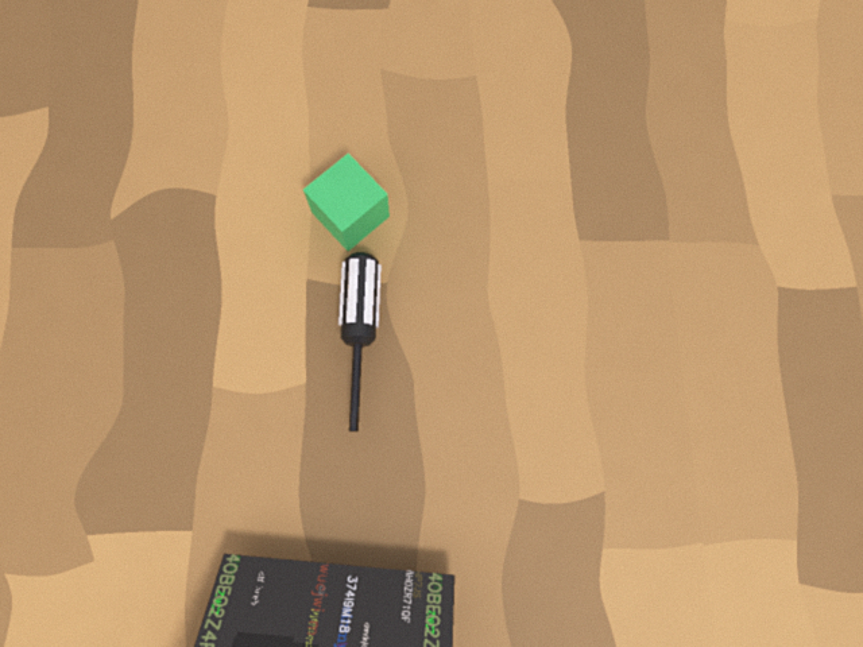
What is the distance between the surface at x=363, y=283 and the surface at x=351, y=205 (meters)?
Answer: 0.04 m
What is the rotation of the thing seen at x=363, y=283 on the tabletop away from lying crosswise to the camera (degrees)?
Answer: 89 deg
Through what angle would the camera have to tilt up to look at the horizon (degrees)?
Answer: 77 deg
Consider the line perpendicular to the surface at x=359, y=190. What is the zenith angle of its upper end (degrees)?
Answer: 0 deg
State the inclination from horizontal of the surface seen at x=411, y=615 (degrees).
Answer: 36 deg
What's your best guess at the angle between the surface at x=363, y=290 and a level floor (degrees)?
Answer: 8 deg
